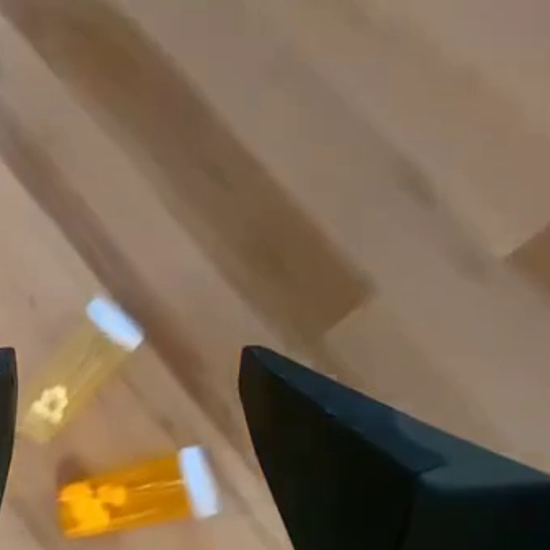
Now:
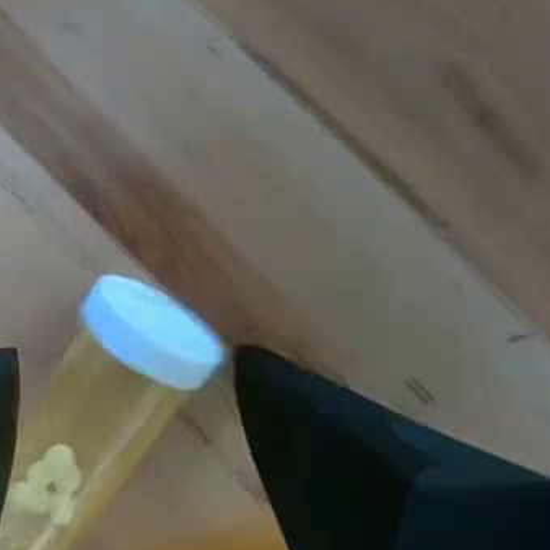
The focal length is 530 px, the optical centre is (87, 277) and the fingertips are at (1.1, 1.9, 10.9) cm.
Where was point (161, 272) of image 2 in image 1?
[127, 308]
